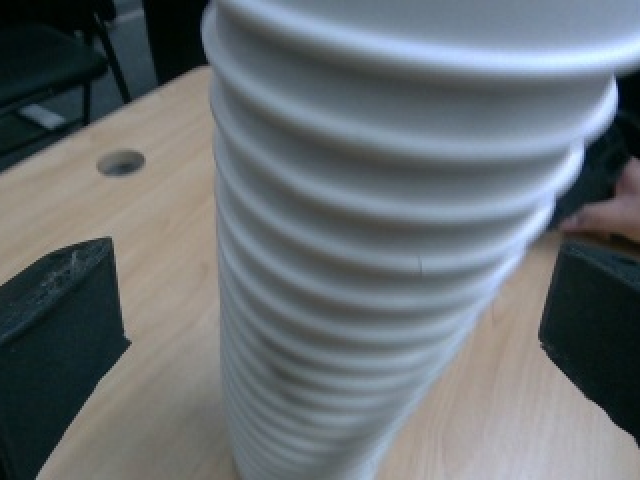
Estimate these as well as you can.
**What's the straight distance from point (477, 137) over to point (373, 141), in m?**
Estimated: 0.018 m.

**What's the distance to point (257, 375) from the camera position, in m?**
Looks like 0.150 m.

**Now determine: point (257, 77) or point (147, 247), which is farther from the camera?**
Farther: point (147, 247)

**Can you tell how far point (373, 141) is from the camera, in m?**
Close to 0.078 m.

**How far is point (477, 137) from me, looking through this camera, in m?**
Roughly 0.078 m from the viewpoint.

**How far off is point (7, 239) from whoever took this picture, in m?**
Around 0.360 m.

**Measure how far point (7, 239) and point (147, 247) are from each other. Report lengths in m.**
Approximately 0.124 m.

